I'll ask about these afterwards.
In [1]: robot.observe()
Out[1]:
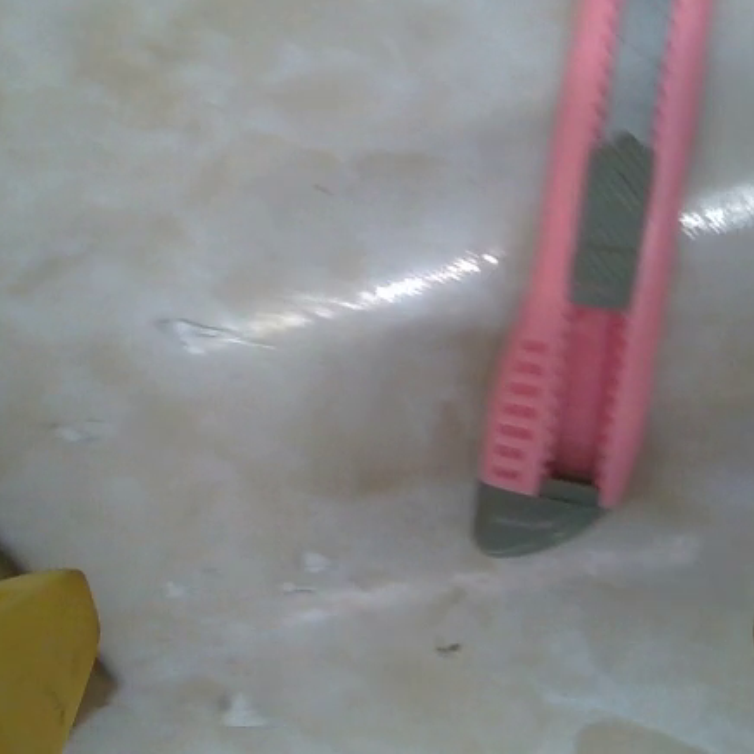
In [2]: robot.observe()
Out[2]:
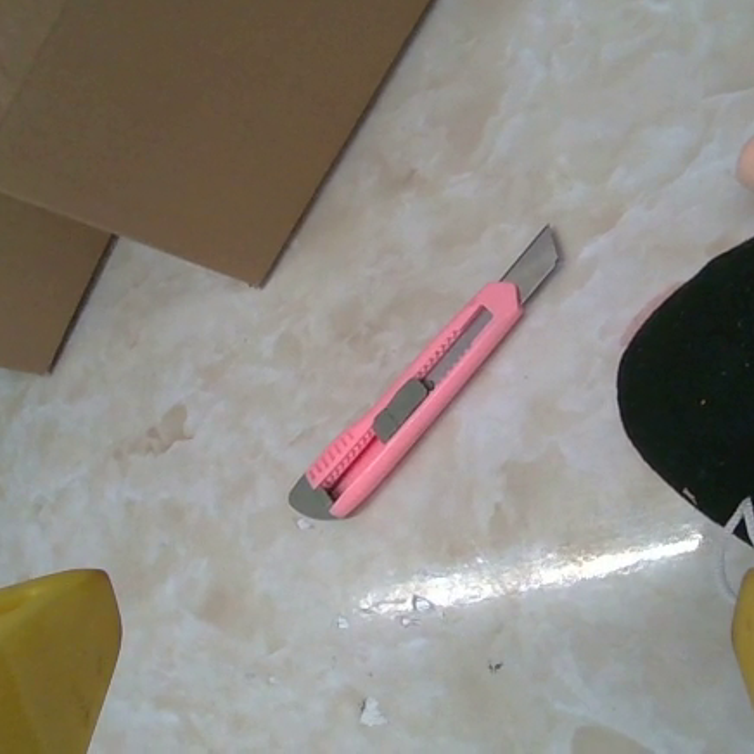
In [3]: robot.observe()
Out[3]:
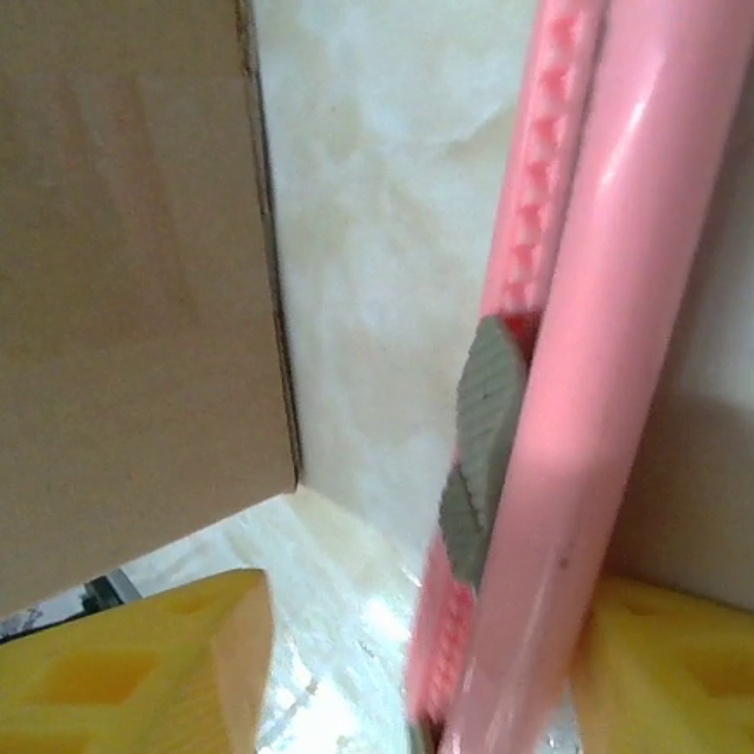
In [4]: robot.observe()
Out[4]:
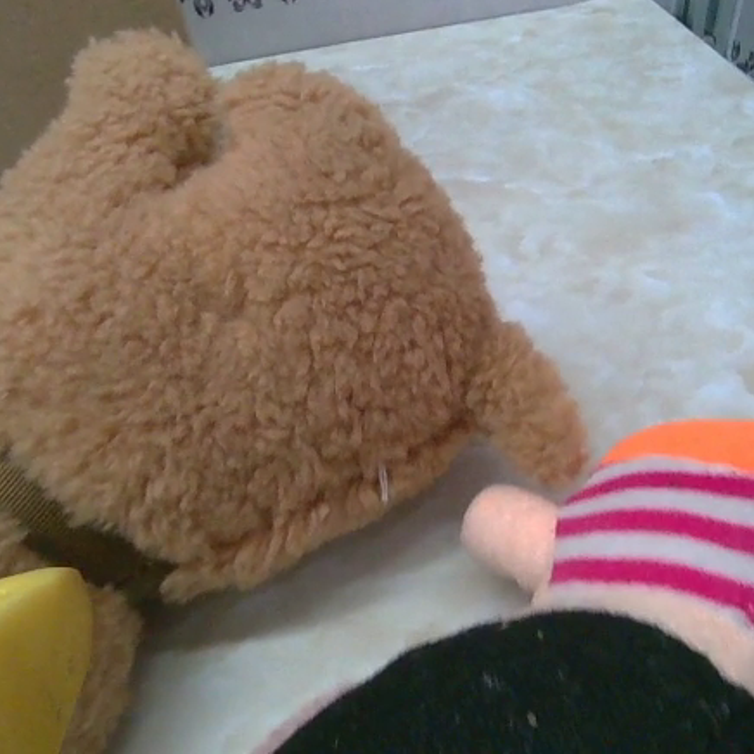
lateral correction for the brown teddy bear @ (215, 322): Left.
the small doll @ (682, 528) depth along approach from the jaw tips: 4 centimetres.
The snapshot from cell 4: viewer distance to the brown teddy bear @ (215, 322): 15 centimetres.
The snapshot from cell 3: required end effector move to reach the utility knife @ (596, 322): 1 centimetre to the right, 5 centimetres up, 2 centimetres back.
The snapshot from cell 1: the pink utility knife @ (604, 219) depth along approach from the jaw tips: 7 centimetres.
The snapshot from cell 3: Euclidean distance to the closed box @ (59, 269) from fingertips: 8 centimetres.
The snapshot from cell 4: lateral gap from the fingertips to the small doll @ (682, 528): 5 centimetres to the right.
